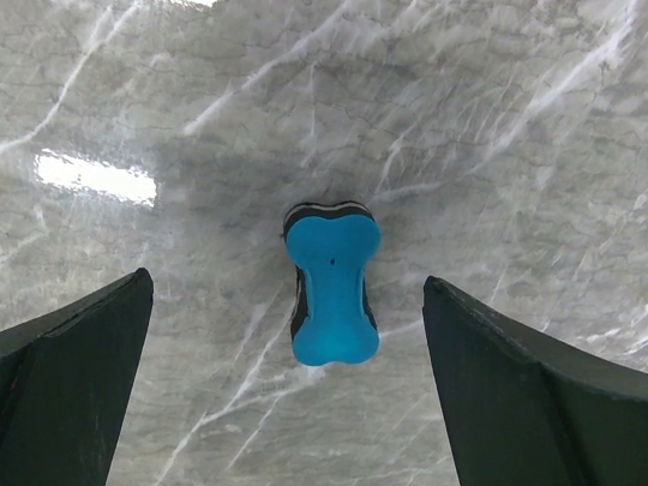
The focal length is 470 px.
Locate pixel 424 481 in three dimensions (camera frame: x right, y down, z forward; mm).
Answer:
(60, 143, 286)

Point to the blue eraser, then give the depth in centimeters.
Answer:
(331, 287), 19.6 centimeters

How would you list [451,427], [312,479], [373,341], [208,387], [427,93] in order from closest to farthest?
1. [451,427]
2. [427,93]
3. [373,341]
4. [208,387]
5. [312,479]

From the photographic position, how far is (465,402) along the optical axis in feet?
0.385

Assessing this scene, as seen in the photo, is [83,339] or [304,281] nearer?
[83,339]

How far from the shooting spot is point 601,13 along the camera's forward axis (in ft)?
0.611

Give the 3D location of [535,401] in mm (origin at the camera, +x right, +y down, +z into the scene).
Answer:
(37, 28, 84)

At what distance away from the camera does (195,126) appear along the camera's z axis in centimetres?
18.1

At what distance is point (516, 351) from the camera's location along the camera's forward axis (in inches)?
3.66

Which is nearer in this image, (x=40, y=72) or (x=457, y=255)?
(x=40, y=72)

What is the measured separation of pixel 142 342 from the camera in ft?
0.474

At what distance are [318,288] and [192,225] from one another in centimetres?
6.0

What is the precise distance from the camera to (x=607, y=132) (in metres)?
0.208

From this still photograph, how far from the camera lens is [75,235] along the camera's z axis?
19.2 centimetres

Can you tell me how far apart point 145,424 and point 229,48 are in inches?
7.37

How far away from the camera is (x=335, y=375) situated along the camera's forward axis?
0.795ft

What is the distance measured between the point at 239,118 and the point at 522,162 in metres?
0.124

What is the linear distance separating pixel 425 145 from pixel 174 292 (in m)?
0.127
